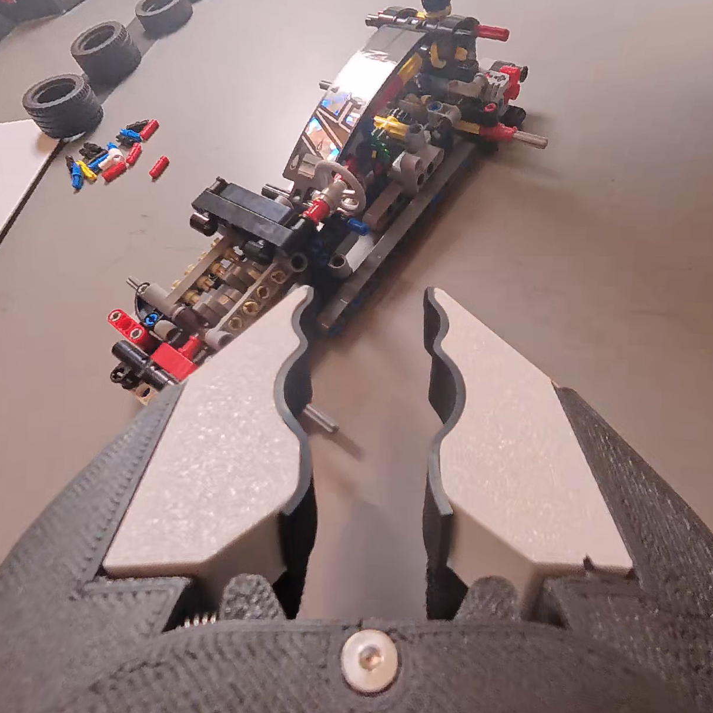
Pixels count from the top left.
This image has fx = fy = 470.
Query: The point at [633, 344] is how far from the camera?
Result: approx. 17.1 cm
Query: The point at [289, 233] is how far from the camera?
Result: approx. 16.8 cm
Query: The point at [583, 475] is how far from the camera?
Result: approx. 7.6 cm
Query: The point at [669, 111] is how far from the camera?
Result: approx. 21.4 cm
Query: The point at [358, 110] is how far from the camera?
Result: approx. 18.7 cm
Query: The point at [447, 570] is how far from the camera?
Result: approx. 15.2 cm
